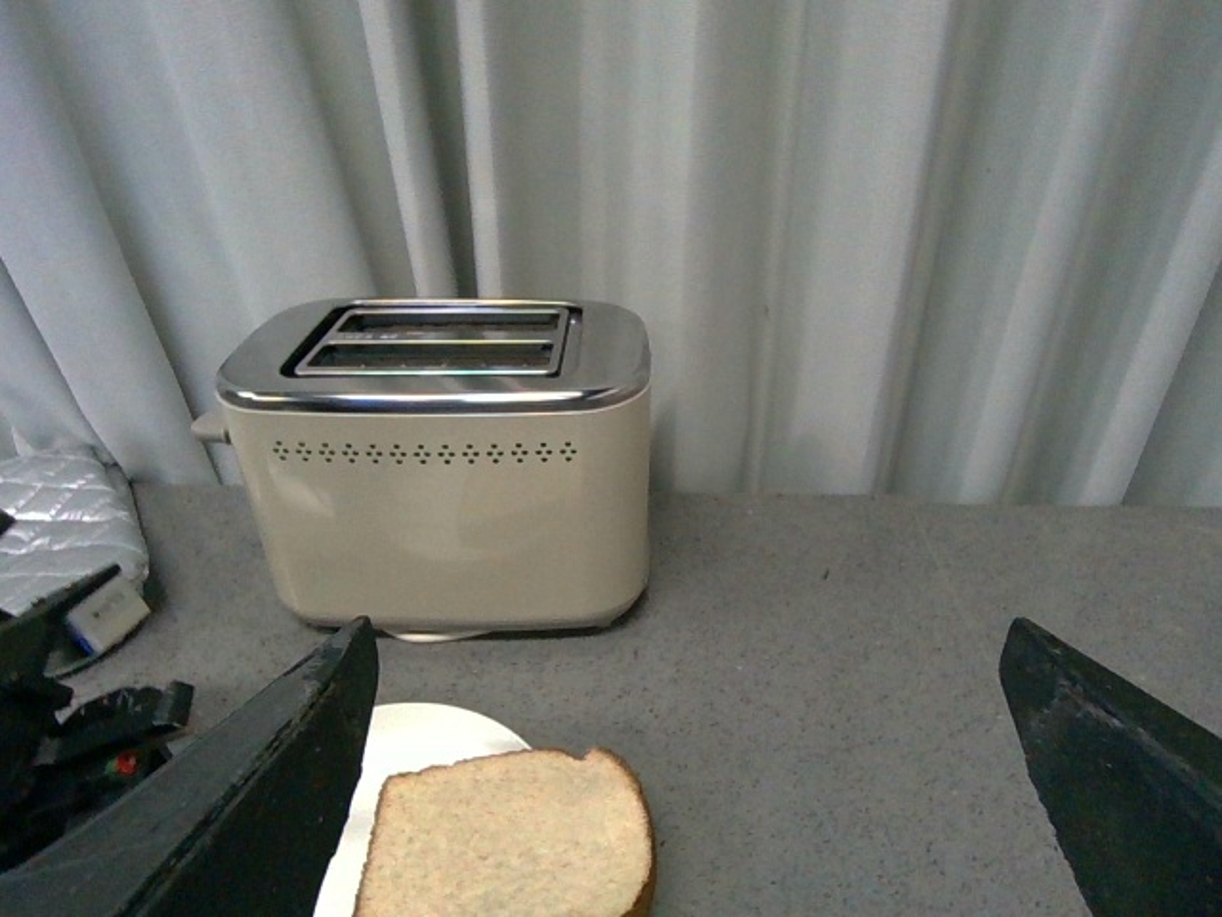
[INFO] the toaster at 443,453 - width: 23.4 centimeters
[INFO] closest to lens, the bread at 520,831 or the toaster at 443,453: The bread
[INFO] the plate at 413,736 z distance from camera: 42.1 centimeters
